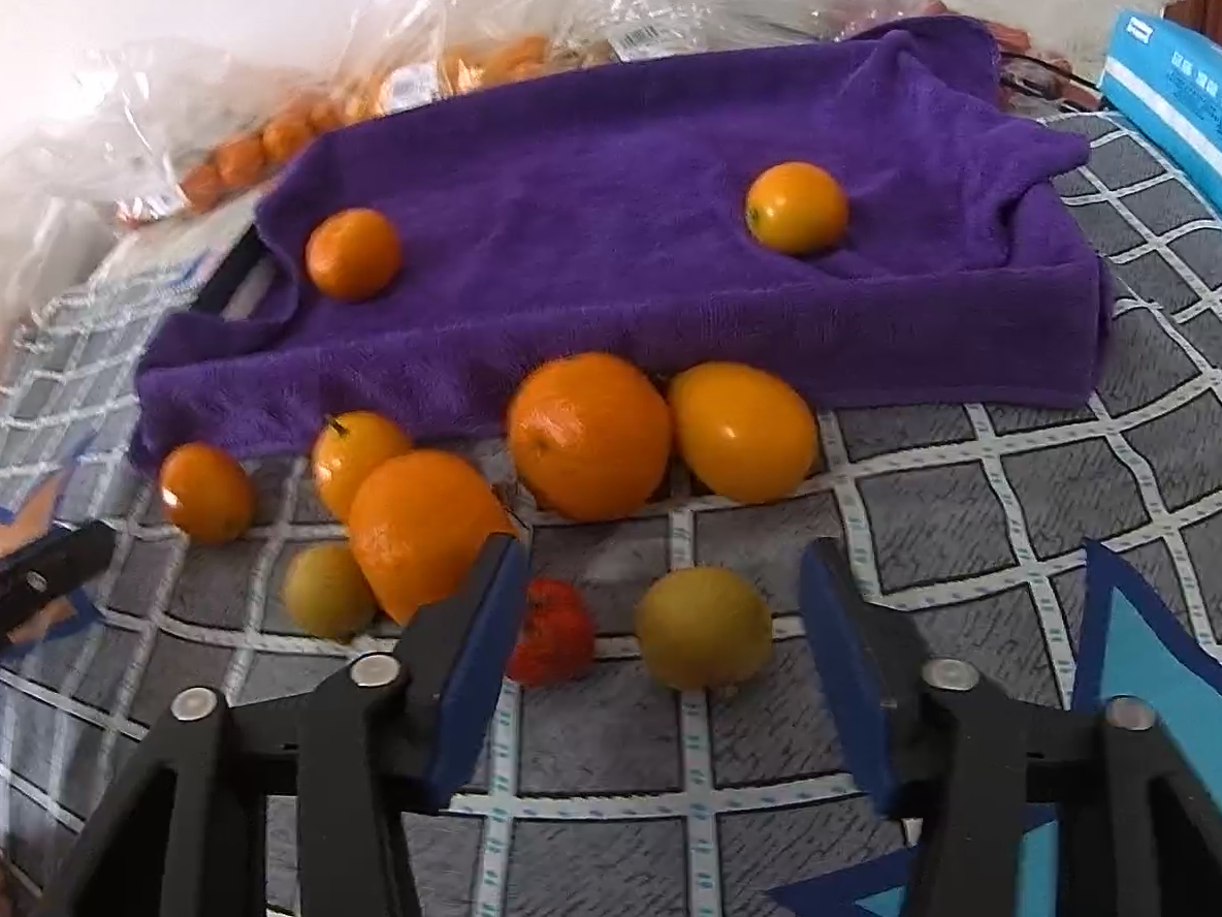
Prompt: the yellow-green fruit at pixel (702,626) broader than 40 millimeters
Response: nope

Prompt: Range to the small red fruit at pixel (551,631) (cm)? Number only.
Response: 12.3

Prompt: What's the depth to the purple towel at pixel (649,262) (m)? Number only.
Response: 0.226

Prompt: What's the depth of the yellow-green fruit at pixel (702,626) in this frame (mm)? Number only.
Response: 118

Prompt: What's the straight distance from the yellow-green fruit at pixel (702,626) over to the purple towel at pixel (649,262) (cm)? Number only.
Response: 14.2

